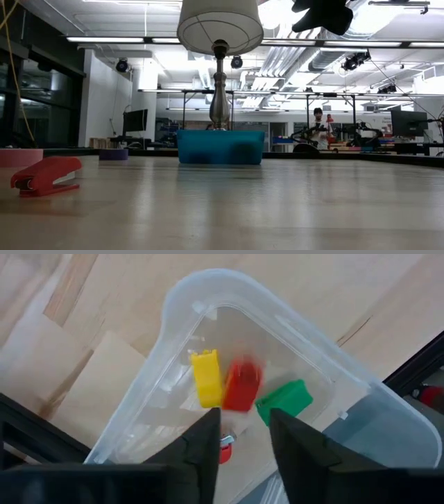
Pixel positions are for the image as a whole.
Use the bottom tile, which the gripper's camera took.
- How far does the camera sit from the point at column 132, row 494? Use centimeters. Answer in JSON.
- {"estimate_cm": 3.6}
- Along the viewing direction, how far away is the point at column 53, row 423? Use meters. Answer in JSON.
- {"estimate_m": 0.197}
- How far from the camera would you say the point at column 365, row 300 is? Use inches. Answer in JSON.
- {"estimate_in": 6.0}
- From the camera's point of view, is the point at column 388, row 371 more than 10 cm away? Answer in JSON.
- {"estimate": true}
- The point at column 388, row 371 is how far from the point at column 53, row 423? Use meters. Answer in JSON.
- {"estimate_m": 0.283}
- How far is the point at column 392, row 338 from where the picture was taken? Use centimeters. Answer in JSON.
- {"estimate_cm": 16.1}
